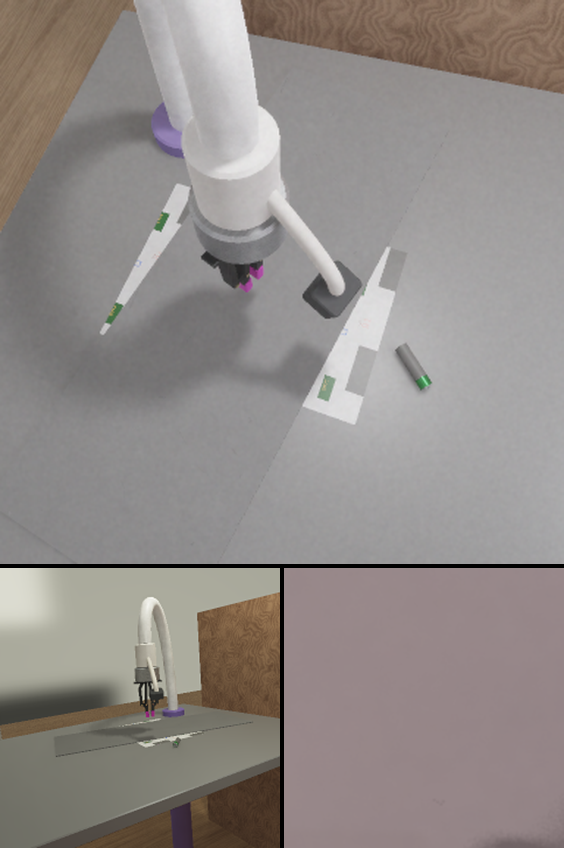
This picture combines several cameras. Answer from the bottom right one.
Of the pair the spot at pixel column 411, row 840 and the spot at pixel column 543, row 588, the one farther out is the spot at pixel column 411, row 840.
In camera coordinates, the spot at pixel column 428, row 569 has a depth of 11.9 cm.
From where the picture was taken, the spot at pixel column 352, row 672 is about 12.8 cm away.
